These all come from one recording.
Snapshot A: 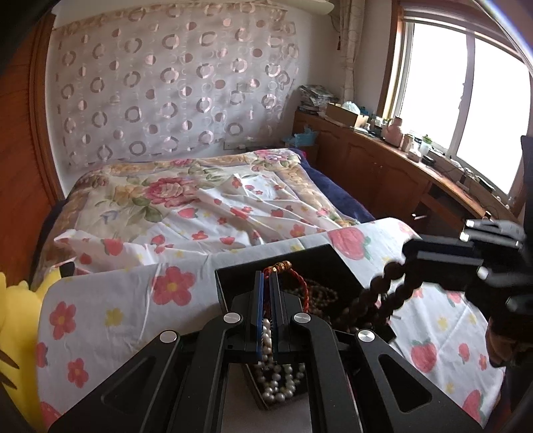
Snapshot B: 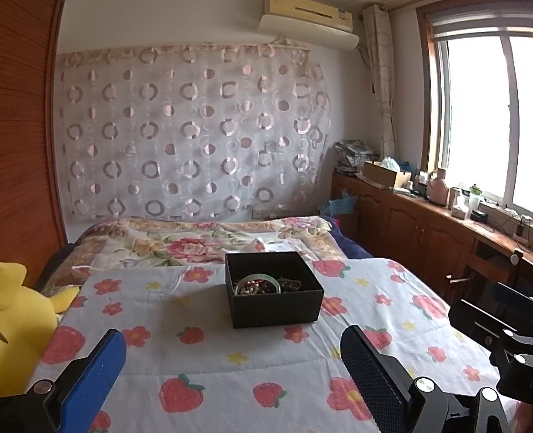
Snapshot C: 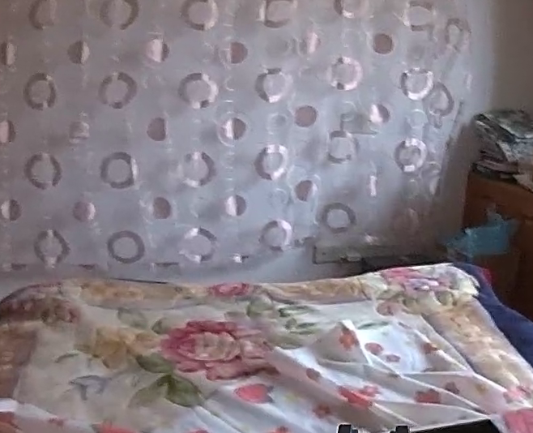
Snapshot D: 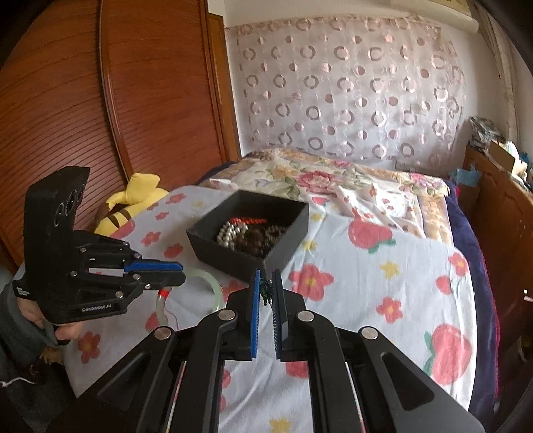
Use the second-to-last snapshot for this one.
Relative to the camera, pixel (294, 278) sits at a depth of 221.0 cm.
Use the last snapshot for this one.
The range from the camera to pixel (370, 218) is 73.2 cm.
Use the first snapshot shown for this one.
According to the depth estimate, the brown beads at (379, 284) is 10.8 cm from the camera.
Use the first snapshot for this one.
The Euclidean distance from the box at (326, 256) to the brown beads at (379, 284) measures 10.6 cm.
